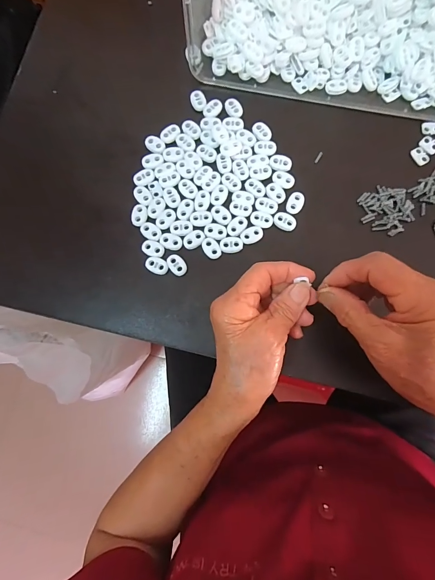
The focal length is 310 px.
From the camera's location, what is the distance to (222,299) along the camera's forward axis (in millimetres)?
227

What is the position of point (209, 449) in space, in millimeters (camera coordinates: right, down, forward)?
(-7, 126, 242)

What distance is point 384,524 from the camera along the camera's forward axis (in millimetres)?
226

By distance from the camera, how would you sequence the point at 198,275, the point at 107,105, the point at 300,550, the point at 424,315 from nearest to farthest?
the point at 424,315 → the point at 300,550 → the point at 198,275 → the point at 107,105

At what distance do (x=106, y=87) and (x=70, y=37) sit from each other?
8.0cm

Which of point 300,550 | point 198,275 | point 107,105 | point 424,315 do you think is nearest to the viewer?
point 424,315

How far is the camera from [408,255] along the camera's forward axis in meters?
0.30

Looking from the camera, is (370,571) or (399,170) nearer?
(370,571)

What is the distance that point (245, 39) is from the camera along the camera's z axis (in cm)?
31.1

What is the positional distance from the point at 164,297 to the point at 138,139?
170mm

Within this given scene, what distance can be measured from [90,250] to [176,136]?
0.15 meters

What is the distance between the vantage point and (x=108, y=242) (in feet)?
1.01

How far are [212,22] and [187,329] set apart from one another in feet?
1.02

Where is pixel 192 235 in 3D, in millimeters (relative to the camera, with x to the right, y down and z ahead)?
(-25, -54, 305)

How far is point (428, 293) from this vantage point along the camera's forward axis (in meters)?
0.18

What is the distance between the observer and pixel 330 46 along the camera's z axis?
31.2cm

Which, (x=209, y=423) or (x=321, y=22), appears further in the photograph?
(x=321, y=22)

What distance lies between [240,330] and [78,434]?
81.91 inches

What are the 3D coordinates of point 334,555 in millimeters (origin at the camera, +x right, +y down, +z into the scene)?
(79, 180, 207)

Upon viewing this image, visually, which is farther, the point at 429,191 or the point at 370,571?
the point at 429,191

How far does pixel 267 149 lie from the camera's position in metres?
0.32

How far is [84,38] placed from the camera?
1.157ft

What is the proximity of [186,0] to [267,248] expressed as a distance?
227 mm
